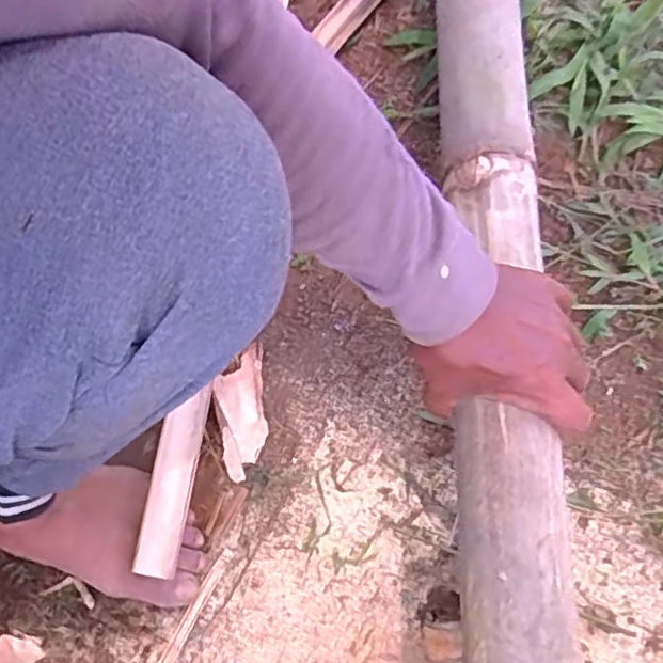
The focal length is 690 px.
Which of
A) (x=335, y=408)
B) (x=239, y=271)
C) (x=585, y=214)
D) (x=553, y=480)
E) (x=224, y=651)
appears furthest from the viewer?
(x=585, y=214)

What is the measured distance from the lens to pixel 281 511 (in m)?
0.58

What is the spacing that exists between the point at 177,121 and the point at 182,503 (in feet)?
1.22

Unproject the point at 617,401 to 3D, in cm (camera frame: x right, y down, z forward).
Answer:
(24.4, 6.3, 64.5)

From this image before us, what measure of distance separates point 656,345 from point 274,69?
1.564 feet

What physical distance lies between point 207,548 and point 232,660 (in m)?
0.09

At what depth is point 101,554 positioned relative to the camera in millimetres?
496

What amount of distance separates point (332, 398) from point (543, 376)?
0.701 ft

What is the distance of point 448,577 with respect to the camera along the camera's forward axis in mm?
577

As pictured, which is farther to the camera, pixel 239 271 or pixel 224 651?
pixel 224 651

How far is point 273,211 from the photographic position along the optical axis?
262 millimetres

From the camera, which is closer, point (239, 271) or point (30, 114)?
point (30, 114)

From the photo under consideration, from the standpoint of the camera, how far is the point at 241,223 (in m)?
0.24

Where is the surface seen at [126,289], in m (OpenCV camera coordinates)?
(-0.070, -0.014, 0.227)

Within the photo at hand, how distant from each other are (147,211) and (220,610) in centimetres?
42.4

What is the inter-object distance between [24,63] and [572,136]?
0.58 m

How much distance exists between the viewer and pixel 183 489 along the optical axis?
530 mm

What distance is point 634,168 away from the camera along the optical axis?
704 mm

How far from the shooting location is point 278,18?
305 millimetres

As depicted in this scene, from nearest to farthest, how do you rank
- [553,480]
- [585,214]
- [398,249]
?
1. [398,249]
2. [553,480]
3. [585,214]

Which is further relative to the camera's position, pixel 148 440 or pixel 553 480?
pixel 148 440

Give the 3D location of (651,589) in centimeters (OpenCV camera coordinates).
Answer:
(25.8, 21.3, 60.2)

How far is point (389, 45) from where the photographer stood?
2.384 ft
